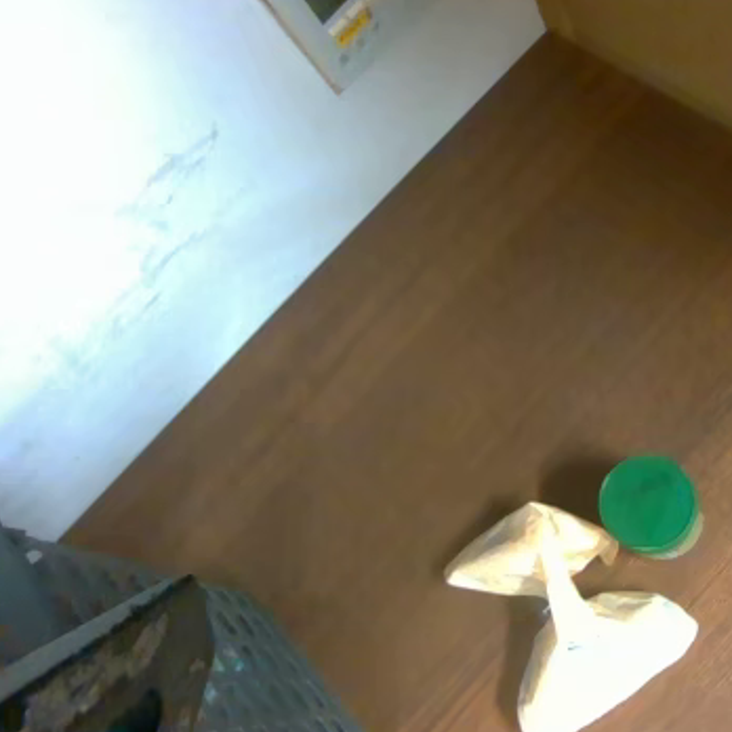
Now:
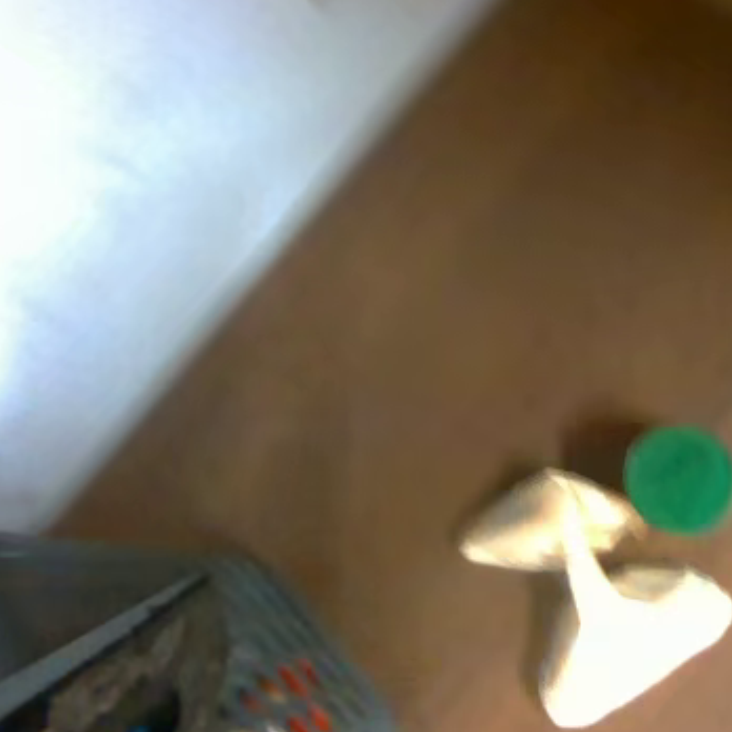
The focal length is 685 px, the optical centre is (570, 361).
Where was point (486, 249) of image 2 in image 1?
[477, 307]
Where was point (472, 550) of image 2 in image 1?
[455, 575]
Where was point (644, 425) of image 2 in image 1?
[615, 462]
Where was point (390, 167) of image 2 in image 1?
[392, 235]
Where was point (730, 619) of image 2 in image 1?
[694, 637]
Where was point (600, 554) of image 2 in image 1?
[574, 575]
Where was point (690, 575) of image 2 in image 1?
[658, 597]
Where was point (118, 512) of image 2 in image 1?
[111, 549]
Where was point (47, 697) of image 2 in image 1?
on the gripper
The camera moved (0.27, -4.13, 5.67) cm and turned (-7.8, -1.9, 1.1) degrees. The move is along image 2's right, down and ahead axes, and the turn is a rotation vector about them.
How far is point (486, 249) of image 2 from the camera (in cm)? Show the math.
In image 1: (477, 307)
Lens distortion: small
Corrected for the turn = (477, 307) rotated by (7.8, 1.9, -1.1) degrees = (496, 214)
Shift in y = 214 - 249 = -35 px
Pixels from centre = 214 - 361 = -147 px
Depth = (focal length × move down - pixels from centre × move ahead) / shift = (685 × (-4.13) - (-147) × 5.67) / (-35) = (-2829.05 - (-833.49)) / (-35) = -1995.56 / (-35) = 57.0 cm
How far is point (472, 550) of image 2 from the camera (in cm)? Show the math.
In image 1: (455, 575)
Lens distortion: small
Corrected for the turn = (455, 575) rotated by (7.8, 1.9, -1.1) degrees = (485, 477)
Shift in y = 477 - 550 = -73 px
Pixels from centre = 477 - 361 = 116 px
Depth = (focal length × move down - pixels from centre × move ahead) / shift = (685 × (-4.13) - 116 × 5.67) / (-73) = (-2829.05 - 657.72) / (-73) = -3486.77 / (-73) = 47.8 cm
